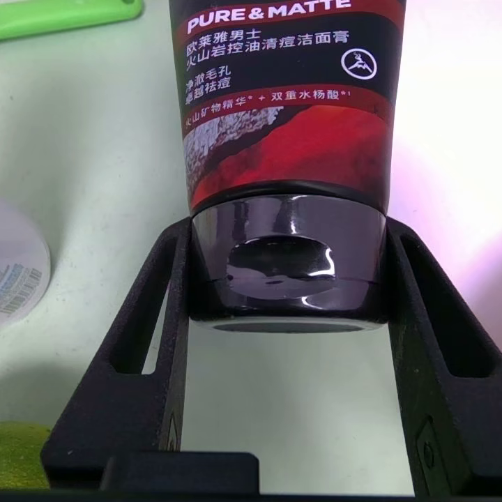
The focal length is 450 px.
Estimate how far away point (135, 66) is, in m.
0.211
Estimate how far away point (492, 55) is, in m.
0.249
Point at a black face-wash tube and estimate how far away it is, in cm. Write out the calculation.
Position in the image: (287, 65)
Edges: (186, 166), (389, 166)
Size in pixels = 389 - 186 = 203 px
Real size ≈ 5.1 cm
Distance from the camera = focal length · real size / size in pixels = 450 · 5.1 / 203 = 11.3 cm
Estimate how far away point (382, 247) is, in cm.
11.0
